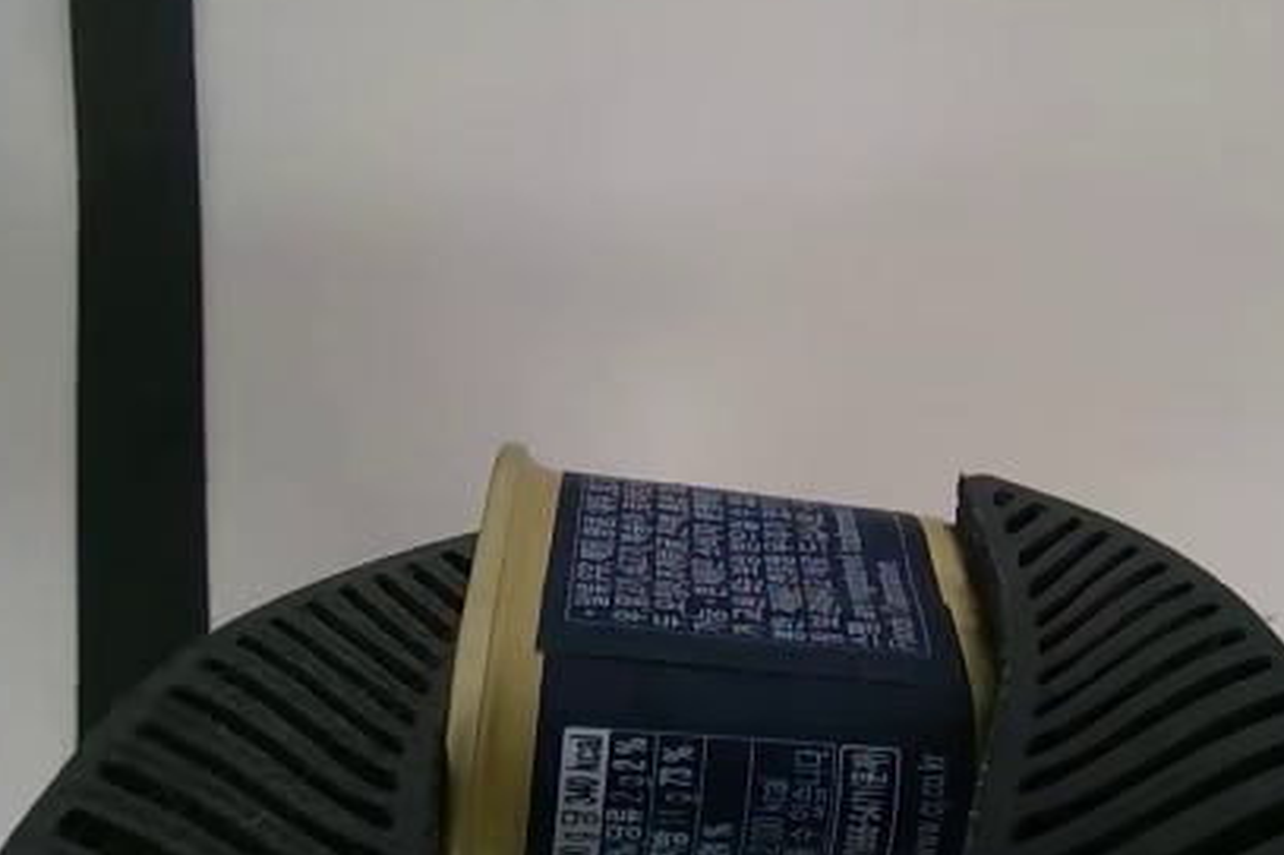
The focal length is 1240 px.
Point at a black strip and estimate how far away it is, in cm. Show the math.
Pixel: (140, 430)
Edges: (81, 253), (201, 252)
Span in the image = √((201 − 81)² + (253 − 252)²) = 120 px
Actual span ≈ 2.3 cm
Distance = focal length × actual span / span in the image = 1240 × 2.3 / 120 = 23.8 cm
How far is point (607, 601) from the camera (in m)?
0.102
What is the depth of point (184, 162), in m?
0.259
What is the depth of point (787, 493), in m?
0.277
